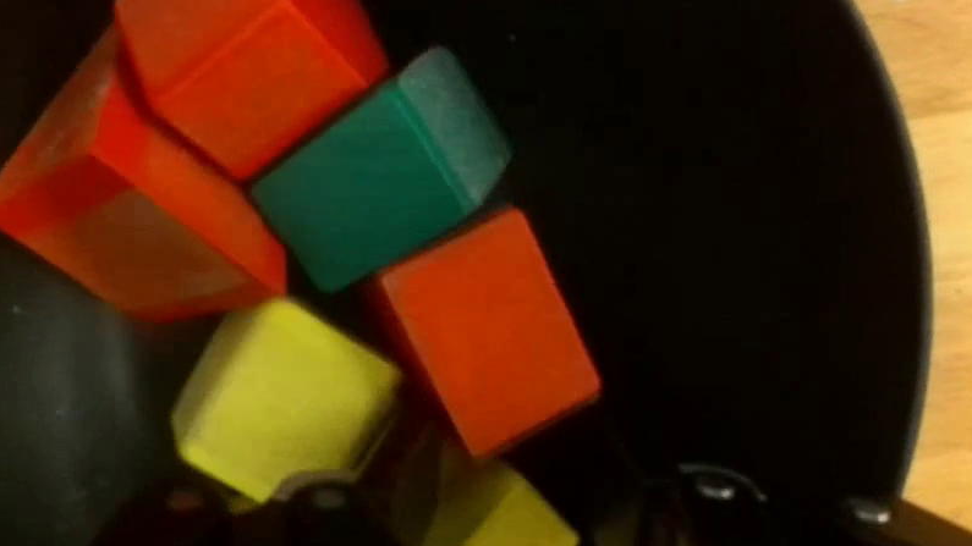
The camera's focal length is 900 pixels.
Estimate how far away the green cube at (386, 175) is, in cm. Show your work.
Real size: about 2.4 cm
Endpoints: (342, 114), (435, 242)
Size in the image = sqrt((435 - 342)^2 + (242 - 114)^2) = 158 px
Distance from the camera = focal length * real size / size in the image = 900 * 2.4 / 158 = 13.7 cm
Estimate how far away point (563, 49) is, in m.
0.16
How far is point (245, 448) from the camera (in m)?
0.15
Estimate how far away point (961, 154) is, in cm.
19.9
